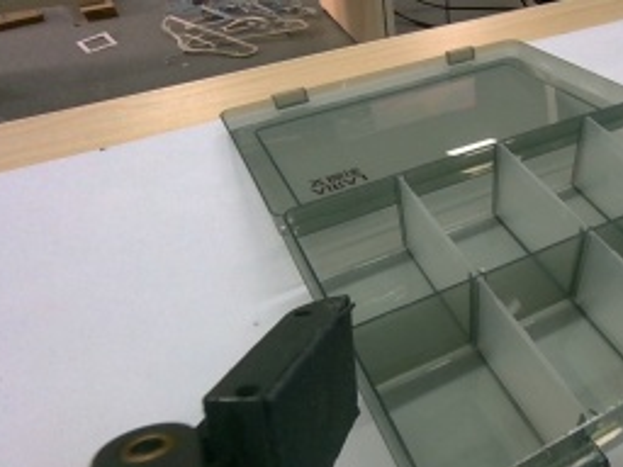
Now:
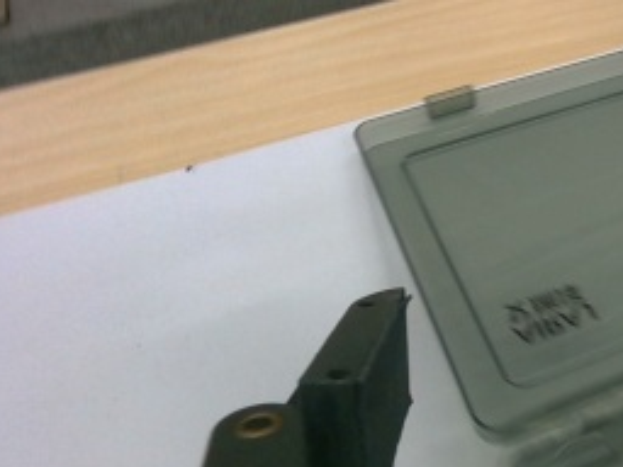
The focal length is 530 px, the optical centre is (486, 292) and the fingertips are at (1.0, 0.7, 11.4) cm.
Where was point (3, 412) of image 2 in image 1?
out of view
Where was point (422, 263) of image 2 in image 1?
[260, 174]
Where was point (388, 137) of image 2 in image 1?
[247, 121]
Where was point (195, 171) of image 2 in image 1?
[107, 150]
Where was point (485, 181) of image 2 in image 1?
[310, 135]
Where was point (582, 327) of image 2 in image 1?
[356, 183]
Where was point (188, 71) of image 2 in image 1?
[108, 111]
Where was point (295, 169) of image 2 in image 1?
[179, 142]
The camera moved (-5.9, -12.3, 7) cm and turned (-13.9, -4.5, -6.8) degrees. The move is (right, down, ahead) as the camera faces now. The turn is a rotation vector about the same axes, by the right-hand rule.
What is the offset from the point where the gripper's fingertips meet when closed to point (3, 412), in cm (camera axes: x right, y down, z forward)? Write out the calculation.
Same point in image 1: out of view, so can't triangulate
Estimated depth ≈ 16.1 cm
Right of the camera = (x - centre x) * depth / focal length = (3 - 486) * 16.1 / 530 = -14.7 cm
Down from the camera = (y - centre y) * depth / focal length = (412 - 292) * 16.1 / 530 = 3.6 cm
Offset = (right, down, depth) - fingertips = (-14.7, 3.6, 16.1) - (1.0, 0.7, 11.4) = (-15.7, 2.9, 4.7) cm
Would closing now pinch that exact spot? no
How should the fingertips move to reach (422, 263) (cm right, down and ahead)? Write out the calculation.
Same point in image 1: (260, 174)
Lens distortion: small
Without the rotation = (260, 174) rotated by (13.9, 4.5, 6.8) degrees = (313, 8)
Shift in y = 8 - 263 = -255 px
Pixels from centre = 8 - 292 = -284 px
Depth = (focal length * move down - pixels from centre * move ahead) / shift = (530 * (-12.3) - (-284) * 7) / (-255) = (-6519 - (-1988)) / (-255) = -4531 / (-255) = 17.8 cm
Right of the camera = (x - centre x) * depth / focal length = (422 - 486) * 17.8 / 530 = -2.1 cm
Down from the camera = (y - centre y) * depth / focal length = (263 - 292) * 17.8 / 530 = -1.0 cm
Offset = (right, down, depth) - fingertips = (-2.1, -1.0, 17.8) - (1.0, 0.7, 11.4) = (-3.1, -1.7, 6.4) cm
Would closing now pinch that exact spot? no
